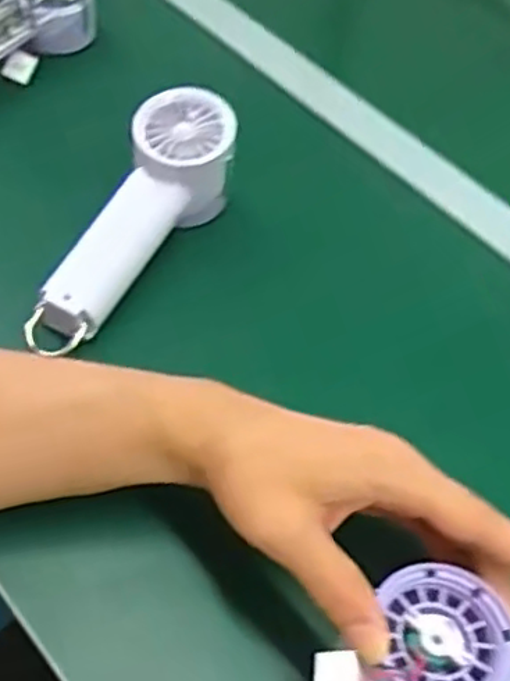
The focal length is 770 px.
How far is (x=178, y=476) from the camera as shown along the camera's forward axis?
362 mm

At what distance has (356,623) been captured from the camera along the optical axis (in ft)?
1.052

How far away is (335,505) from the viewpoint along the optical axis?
33.5cm

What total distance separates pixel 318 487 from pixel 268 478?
0.021 m

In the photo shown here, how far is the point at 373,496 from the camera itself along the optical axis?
1.101ft

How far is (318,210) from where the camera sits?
21.97 inches

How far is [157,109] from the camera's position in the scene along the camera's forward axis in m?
0.518

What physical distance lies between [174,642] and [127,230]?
9.62 inches

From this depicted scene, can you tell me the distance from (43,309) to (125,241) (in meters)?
0.064

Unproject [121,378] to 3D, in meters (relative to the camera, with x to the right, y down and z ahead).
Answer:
(-0.067, 0.020, 0.374)

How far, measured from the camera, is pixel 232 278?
0.562 meters

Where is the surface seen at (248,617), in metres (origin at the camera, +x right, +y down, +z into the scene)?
(-0.005, 0.151, 0.406)

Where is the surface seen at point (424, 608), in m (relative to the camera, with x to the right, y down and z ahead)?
(0.074, 0.122, 0.351)

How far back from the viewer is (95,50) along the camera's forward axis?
64.6 cm

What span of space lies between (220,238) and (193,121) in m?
0.086

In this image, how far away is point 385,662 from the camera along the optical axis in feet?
1.041
